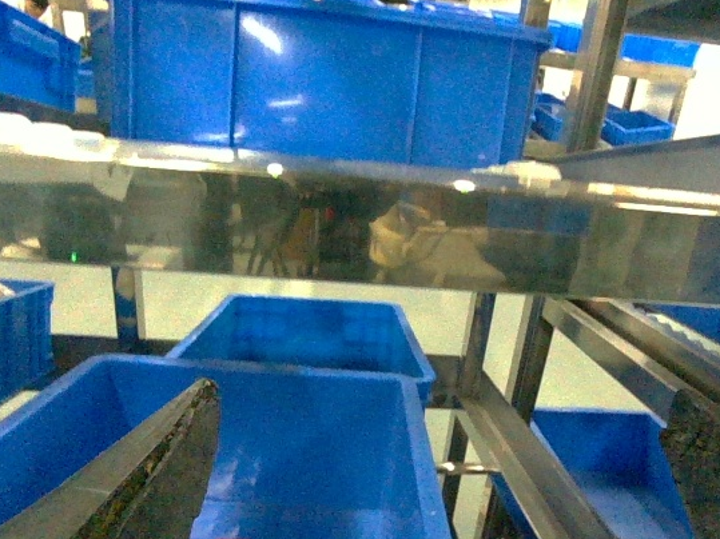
[request] Could you estimate how far the point at (446, 154) is from the camera, in mm? Answer in JSON.
[reply] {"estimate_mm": 550}
[request] How much deeper does the point at (596, 79) sit in the image than the point at (700, 526), in mm? Answer in JSON.
[reply] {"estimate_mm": 747}
[request] How far away does the point at (532, 534) sit from the point where this was shot, in mm? Answer in JSON.
[reply] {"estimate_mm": 732}
[request] Tell me how much more distant the point at (281, 300) is than the point at (218, 132). Use mm. Answer in JSON.
[reply] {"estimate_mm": 474}
[request] Let me check the distance from the point at (281, 300) to the point at (465, 404). Use mm. Answer in JSON.
[reply] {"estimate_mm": 404}
[request] Depth of the point at (465, 404) from the viewer, in mm? Answer in JSON.
[reply] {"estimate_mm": 1010}
[request] How far from the point at (596, 79) is the point at (446, 154), in mm? Answer in JSON.
[reply] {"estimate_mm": 442}
[request] If you stretched a string from the point at (218, 132) straight to the point at (532, 534), how long would it be, in mm? Answer in JSON.
[reply] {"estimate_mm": 668}
